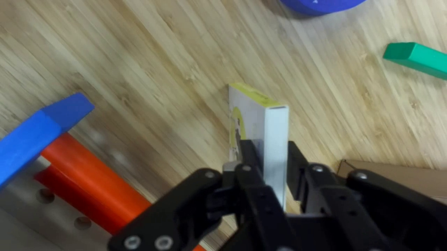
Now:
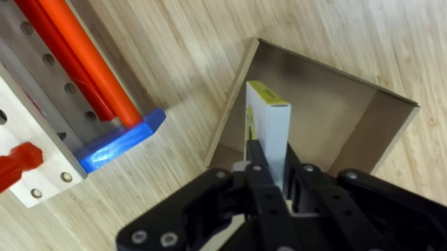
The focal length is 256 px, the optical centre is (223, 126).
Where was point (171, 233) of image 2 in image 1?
on the gripper
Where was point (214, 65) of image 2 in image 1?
hidden
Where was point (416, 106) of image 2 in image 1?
out of view
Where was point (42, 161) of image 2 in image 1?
out of view
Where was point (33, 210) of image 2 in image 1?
out of view
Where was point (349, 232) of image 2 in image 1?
on the gripper
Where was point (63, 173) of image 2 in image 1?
out of view
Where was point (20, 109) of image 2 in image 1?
out of view
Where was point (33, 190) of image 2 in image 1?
out of view
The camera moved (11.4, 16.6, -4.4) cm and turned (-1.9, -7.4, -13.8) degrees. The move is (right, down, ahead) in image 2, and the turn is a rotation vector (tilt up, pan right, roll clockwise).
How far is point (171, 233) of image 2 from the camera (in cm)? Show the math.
In image 1: it moves with the camera, so can't triangulate
Estimated depth ≈ 8.6 cm
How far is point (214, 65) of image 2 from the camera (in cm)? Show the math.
In image 1: hidden, so can't triangulate
Estimated depth ≈ 31.3 cm
